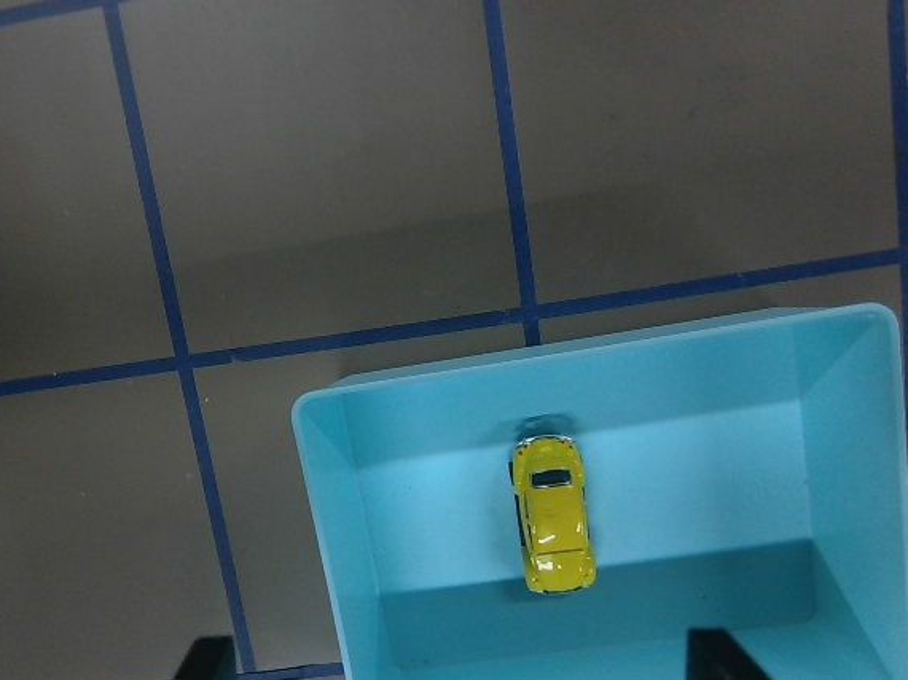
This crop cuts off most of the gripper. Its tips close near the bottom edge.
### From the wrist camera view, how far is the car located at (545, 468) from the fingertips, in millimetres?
~316 mm.

